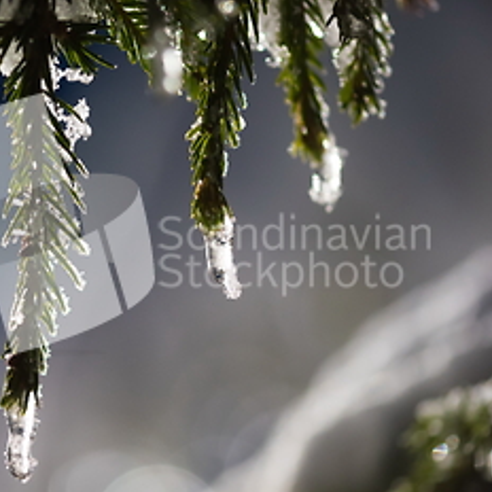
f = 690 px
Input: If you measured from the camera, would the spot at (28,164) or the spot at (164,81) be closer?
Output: the spot at (164,81)
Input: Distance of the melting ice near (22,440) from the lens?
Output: 0.221 metres
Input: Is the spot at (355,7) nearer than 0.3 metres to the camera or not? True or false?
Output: true
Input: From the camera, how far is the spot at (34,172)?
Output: 0.201 metres
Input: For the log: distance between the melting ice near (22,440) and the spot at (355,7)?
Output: 0.173 metres
